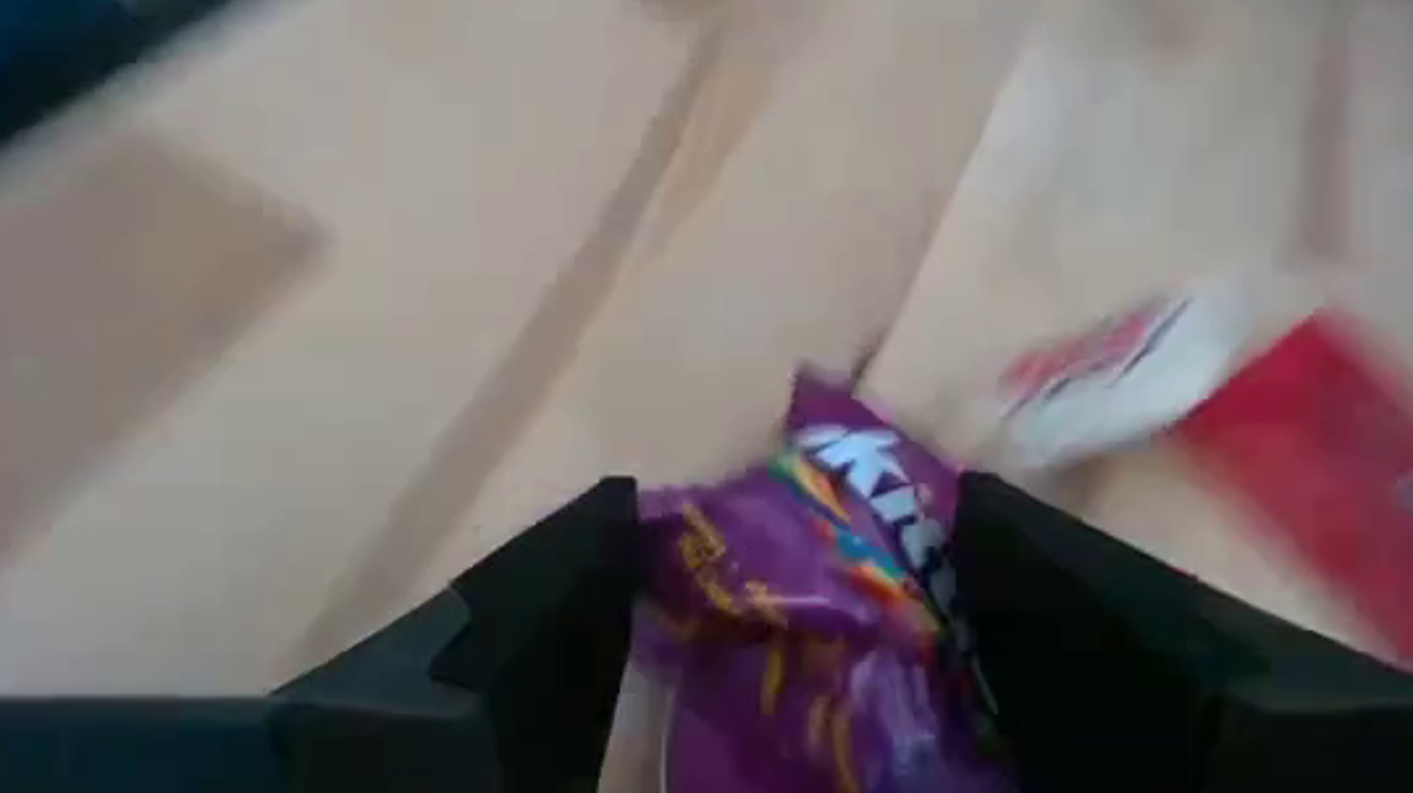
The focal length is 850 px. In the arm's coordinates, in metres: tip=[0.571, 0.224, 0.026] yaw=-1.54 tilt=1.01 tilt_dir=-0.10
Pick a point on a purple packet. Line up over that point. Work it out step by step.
Purple packet: at (836, 584)
Where the gripper would land: (802, 513)
Error right in the image ≈ 0.000 m
Error up in the image ≈ -0.015 m
Image right, in the arm's axes = (cos(yaw), sin(yaw)) = (cos(-1.54), sin(-1.54)) = (0.031, -1.000)
Image up, in the arm's axes = (-sin(yaw), cos(yaw)) = (1.000, 0.031)
Move = error right · image right + error up · image up = 0.000 · (0.031, -1.000) + (-0.015) · (1.000, 0.031) = (-0.015, 0.000) m
New position = tip + move = (0.571, 0.224) + (-0.015, 0.000) = (0.556, 0.224) m
Length of the move = √((-0.015)² + 0.000²) = 0.015 m
Lined up already (within 0.02 m)? 0.015 < 0.02, so yes
